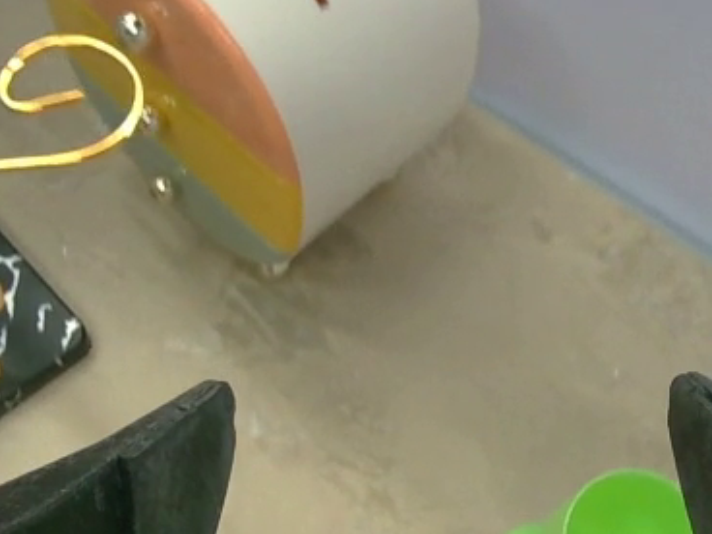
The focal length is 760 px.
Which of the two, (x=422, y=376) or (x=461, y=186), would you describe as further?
(x=461, y=186)

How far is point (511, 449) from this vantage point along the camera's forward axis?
552 mm

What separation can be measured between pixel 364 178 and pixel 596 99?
0.841 ft

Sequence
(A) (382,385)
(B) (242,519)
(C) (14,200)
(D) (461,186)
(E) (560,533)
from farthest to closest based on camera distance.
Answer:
1. (D) (461,186)
2. (C) (14,200)
3. (A) (382,385)
4. (B) (242,519)
5. (E) (560,533)

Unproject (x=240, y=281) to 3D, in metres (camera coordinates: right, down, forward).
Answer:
(-0.086, 0.012, 0.595)

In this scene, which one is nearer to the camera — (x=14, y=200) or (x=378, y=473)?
(x=378, y=473)

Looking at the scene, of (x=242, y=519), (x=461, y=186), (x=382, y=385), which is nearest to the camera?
(x=242, y=519)

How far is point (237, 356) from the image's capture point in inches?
22.33

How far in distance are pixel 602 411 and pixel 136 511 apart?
0.522 meters

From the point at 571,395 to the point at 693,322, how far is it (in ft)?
0.446

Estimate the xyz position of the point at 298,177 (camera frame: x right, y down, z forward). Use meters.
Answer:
(-0.030, -0.049, 0.429)

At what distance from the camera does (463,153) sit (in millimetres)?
671

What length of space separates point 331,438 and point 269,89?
261 millimetres

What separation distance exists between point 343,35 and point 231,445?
1.024 feet

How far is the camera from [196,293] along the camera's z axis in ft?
1.927

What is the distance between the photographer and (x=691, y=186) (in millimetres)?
638

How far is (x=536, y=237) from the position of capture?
639mm

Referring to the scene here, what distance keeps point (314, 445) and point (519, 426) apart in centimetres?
15.4

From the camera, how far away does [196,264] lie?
59.8cm

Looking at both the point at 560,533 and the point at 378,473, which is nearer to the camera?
the point at 560,533

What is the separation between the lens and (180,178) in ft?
1.784

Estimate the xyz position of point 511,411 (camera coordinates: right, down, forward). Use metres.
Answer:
(0.119, 0.110, 0.566)

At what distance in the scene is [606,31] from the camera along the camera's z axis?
1.914 feet
